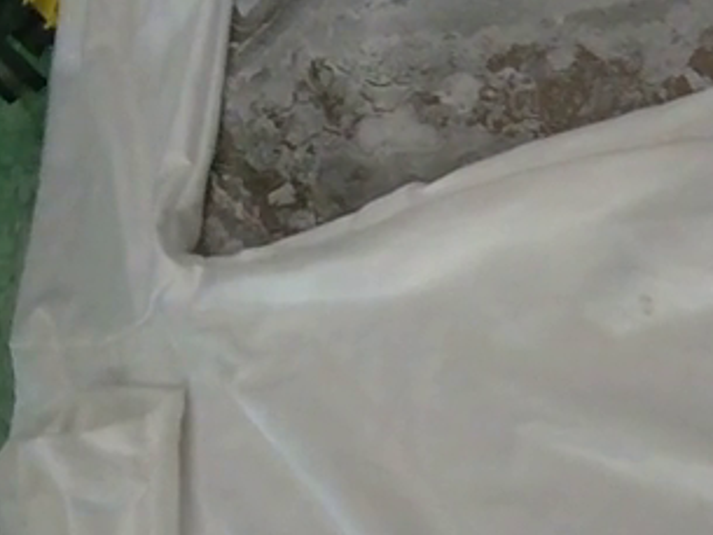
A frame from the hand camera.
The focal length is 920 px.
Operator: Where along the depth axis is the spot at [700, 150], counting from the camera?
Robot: 0.206 m
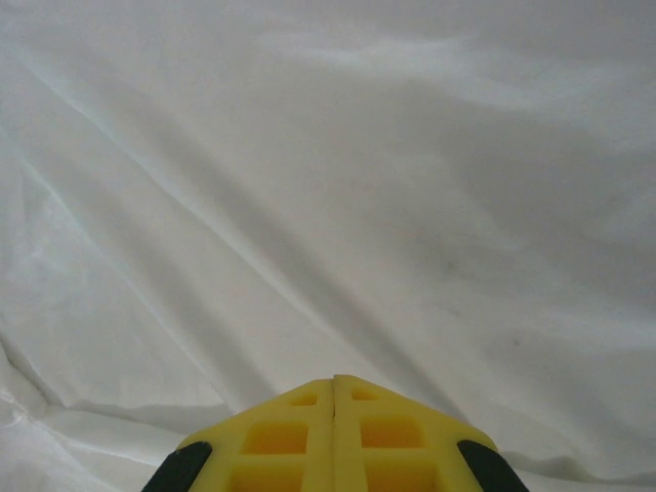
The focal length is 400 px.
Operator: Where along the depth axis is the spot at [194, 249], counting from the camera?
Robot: 0.164 m
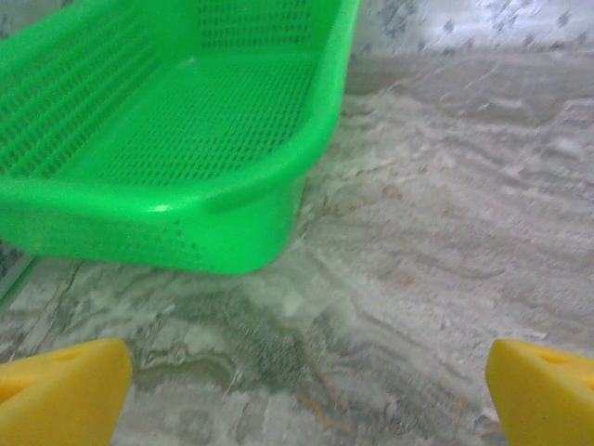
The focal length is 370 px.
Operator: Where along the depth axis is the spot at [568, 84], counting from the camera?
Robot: 0.326 m
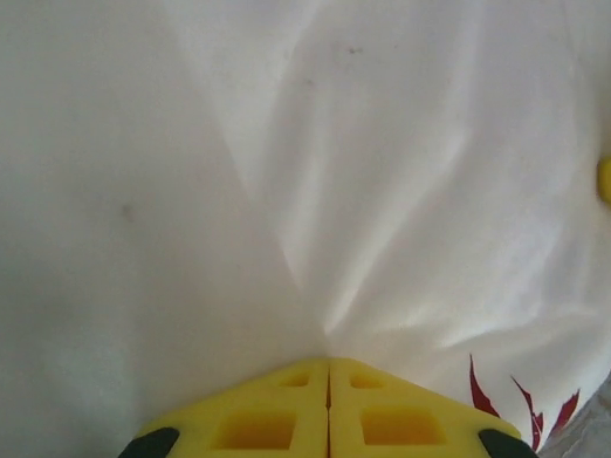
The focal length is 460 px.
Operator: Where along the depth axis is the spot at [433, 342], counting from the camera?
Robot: 0.109 m
